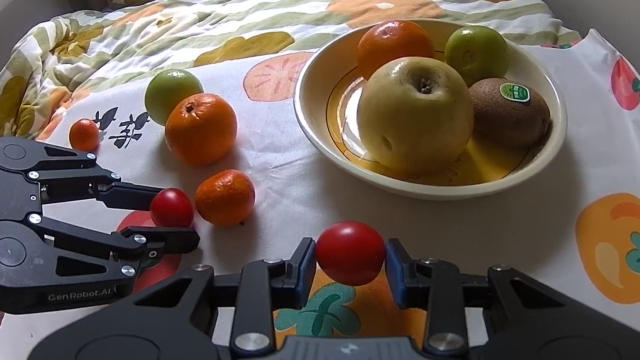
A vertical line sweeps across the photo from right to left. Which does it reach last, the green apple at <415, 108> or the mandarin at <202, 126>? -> the mandarin
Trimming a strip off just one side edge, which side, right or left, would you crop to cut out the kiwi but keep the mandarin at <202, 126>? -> right
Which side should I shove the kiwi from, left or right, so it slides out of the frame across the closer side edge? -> left
